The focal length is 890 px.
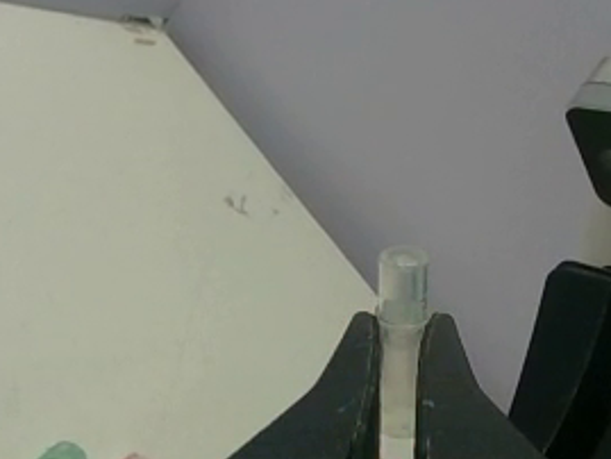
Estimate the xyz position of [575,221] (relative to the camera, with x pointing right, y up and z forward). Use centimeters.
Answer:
(24.4, 0.7, 77.4)

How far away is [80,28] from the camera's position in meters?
0.887

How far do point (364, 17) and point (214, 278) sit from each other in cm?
32.9

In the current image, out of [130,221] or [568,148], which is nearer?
[130,221]

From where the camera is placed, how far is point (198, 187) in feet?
2.640

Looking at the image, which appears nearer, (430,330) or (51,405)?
(430,330)

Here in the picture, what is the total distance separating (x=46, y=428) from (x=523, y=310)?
0.449 meters

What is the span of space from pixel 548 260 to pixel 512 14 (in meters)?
0.229

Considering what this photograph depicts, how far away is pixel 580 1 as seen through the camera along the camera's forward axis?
2.494 ft

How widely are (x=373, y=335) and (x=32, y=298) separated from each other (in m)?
0.494

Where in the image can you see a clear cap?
(403, 294)

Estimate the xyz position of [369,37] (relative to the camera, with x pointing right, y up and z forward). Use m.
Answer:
(0.065, 0.192, 0.888)

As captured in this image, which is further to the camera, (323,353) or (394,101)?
(394,101)

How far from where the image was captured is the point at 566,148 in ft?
2.542

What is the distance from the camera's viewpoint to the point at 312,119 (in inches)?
36.68

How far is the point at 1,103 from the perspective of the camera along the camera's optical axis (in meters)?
0.724

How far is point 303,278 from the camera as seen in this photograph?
0.799 meters

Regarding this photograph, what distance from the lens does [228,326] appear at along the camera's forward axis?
68.6 centimetres
